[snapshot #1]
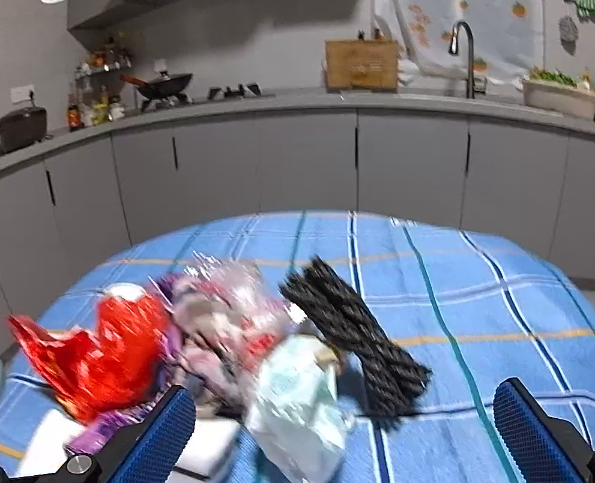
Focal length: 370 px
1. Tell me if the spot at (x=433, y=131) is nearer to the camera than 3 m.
yes
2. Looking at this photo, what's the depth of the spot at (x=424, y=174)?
1.38 m
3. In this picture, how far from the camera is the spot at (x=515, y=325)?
0.30 m
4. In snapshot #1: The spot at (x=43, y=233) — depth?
1.35 m
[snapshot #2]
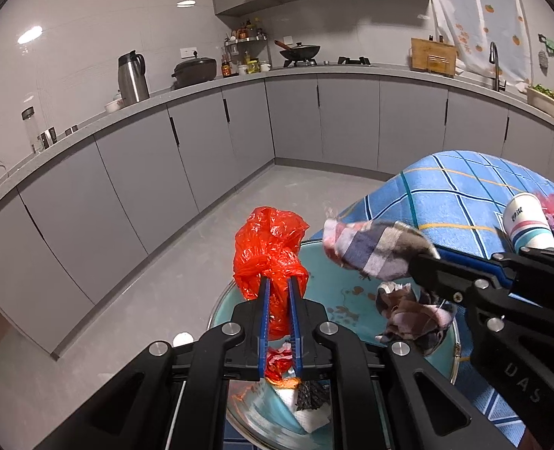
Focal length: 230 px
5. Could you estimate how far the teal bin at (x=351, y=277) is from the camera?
0.27 m
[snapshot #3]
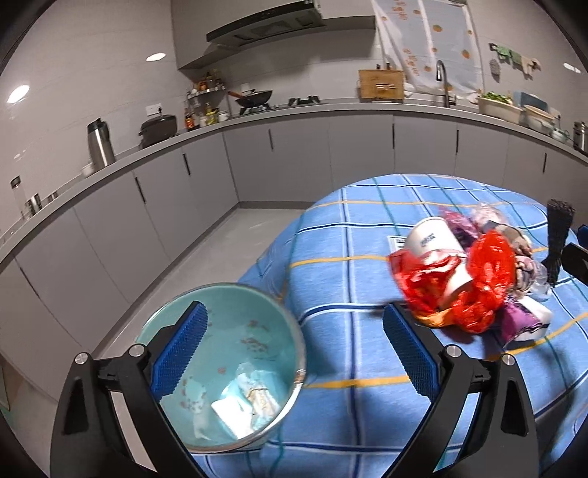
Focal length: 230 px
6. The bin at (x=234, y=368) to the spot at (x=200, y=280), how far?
0.97 m
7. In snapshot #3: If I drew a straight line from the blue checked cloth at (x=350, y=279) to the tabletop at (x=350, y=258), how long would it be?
0.04 m
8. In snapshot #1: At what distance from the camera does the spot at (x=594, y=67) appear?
1.36 m
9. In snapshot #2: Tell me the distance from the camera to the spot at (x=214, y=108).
1.19 m
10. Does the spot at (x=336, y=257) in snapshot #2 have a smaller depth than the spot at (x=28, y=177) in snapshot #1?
yes
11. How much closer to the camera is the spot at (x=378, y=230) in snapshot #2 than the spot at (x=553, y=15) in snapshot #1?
1.24 m
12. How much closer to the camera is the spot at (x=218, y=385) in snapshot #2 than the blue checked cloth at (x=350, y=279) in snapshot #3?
0.19 m
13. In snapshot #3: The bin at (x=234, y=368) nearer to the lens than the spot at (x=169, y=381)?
no
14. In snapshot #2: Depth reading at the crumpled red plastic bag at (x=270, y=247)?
0.15 m
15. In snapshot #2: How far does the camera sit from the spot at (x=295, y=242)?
0.16 m
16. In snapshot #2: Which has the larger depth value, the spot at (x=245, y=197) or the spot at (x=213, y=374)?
the spot at (x=245, y=197)
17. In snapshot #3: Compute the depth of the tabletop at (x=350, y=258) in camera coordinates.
0.28 m
